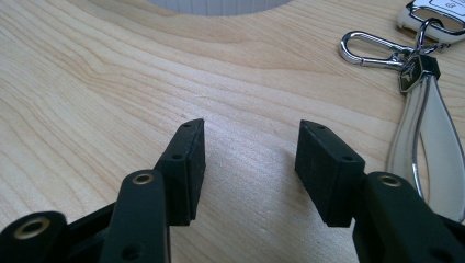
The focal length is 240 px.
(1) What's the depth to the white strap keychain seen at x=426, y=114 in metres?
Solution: Roughly 0.116 meters.
